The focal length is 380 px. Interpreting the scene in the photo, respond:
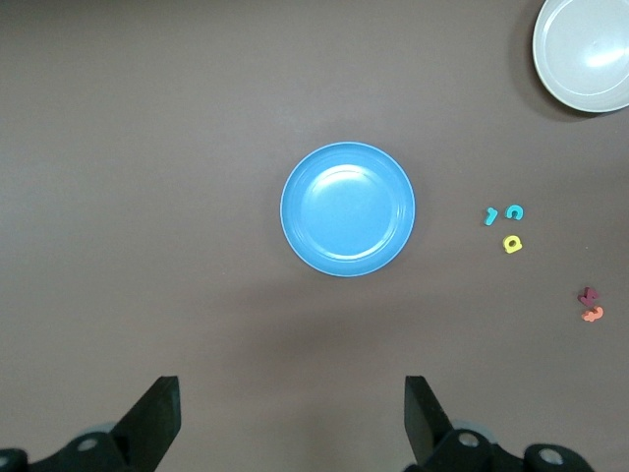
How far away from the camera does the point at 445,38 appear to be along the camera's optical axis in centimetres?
54.7

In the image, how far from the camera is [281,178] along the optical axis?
0.578 metres

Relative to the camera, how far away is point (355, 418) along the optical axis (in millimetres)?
628

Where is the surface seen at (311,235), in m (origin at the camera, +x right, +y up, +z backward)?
(-0.010, 0.007, -0.580)

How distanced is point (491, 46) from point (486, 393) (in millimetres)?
537

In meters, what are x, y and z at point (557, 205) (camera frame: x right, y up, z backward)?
(0.368, 0.054, -0.579)

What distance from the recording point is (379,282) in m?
0.598

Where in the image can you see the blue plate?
(348, 208)

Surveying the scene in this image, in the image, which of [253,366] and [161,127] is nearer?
[161,127]

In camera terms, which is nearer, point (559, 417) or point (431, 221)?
point (431, 221)

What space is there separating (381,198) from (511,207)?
201mm

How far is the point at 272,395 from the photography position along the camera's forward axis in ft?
2.050

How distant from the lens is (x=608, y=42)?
0.538 metres

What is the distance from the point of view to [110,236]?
592mm

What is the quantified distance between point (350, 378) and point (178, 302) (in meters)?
0.303

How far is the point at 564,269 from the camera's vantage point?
0.592m

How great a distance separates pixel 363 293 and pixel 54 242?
49.2 cm
